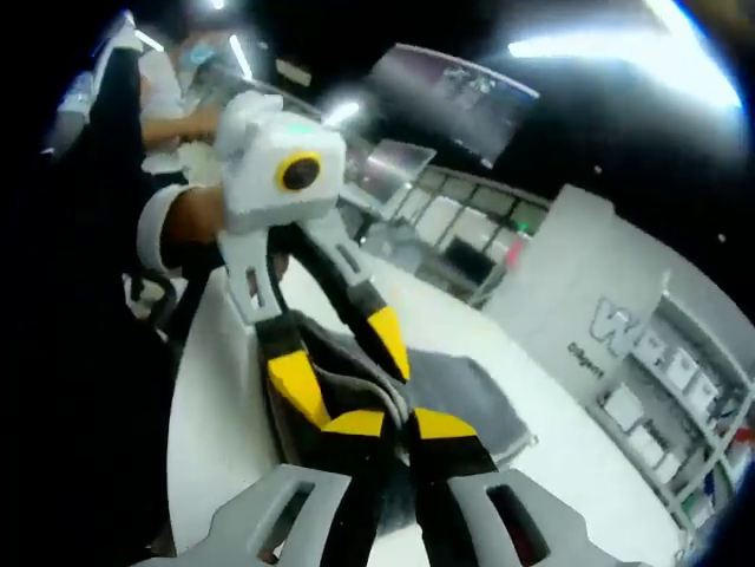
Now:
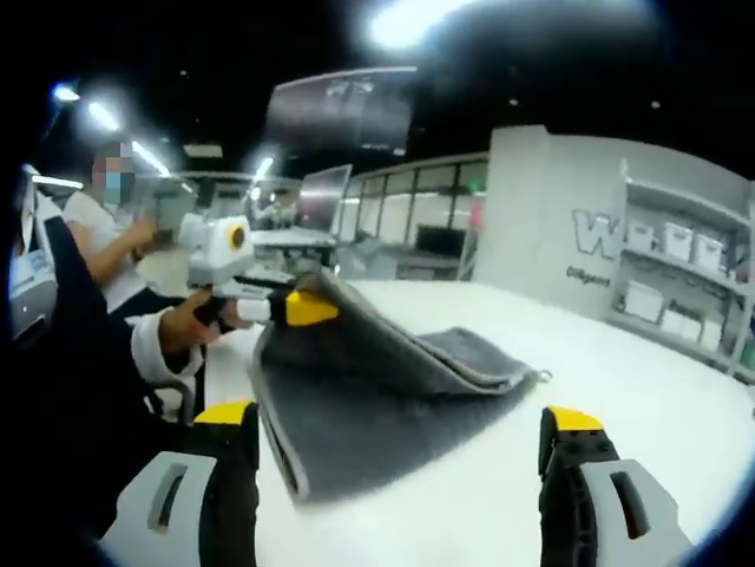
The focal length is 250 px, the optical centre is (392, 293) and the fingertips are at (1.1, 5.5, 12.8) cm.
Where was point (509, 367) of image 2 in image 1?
[517, 427]
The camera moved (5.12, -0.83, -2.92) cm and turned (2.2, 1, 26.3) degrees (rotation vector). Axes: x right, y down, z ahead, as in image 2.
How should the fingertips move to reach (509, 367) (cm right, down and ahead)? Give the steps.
Same point in image 1: (517, 427)
Lens distortion: too large to triangulate
Estimated depth ≈ 29.2 cm
Right of the camera ≈ 15.2 cm
Down from the camera ≈ 9.8 cm
From the fingertips = (right, down, depth) - fingertips = (15.2, 9.8, 29.2) - (1.1, 5.5, 12.8) = (14.1, 4.3, 16.4) cm
Is that point where the fingertips would close? no
